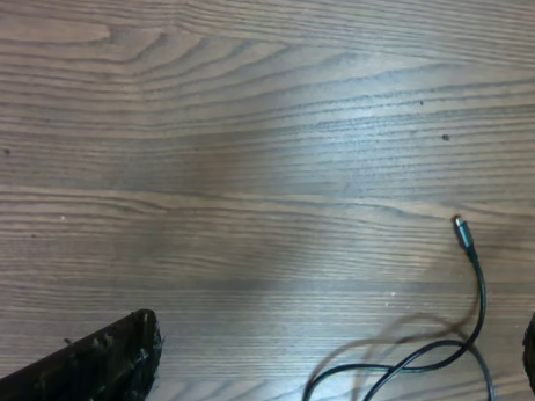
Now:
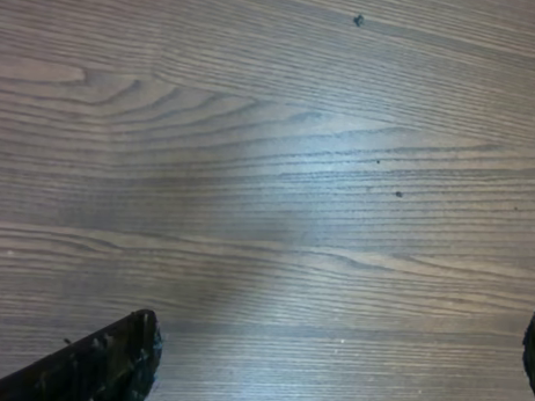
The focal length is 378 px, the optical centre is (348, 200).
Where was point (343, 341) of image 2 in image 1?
[393, 294]
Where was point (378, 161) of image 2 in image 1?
[421, 103]
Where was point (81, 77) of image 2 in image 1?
[107, 34]
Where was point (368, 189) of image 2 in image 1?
[412, 133]
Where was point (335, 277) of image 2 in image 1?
[381, 229]
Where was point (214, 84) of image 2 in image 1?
[242, 30]
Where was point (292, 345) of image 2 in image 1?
[341, 300]
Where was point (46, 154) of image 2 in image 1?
[84, 118]
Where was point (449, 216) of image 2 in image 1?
[502, 158]
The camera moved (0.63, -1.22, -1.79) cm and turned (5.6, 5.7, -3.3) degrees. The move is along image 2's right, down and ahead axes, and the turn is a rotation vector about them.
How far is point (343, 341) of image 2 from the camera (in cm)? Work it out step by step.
In image 1: (393, 294)
Lens distortion: small
With the camera's turn undone = (393, 294) rotated by (-5.6, -5.7, 3.3) degrees = (349, 335)
Parallax in x = 349 - 343 = 6 px, too small to triangulate
Depth by eye ≈ 34.8 cm
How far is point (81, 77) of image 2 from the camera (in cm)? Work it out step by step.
In image 1: (107, 34)
Lens distortion: small
With the camera's turn undone = (107, 34) rotated by (-5.6, -5.7, 3.3) degrees = (71, 52)
Parallax in y = 52 - 77 = -25 px
Pixels from centre = 52 - 200 = -148 px
Depth = (focal length * move down - pixels from centre * move ahead) / parallax = (378 * (-1.22) - (-148) * (-1.79)) / (-25) = (-461.16 - 264.92) / (-25) = -726.08 / (-25) = 29.0 cm
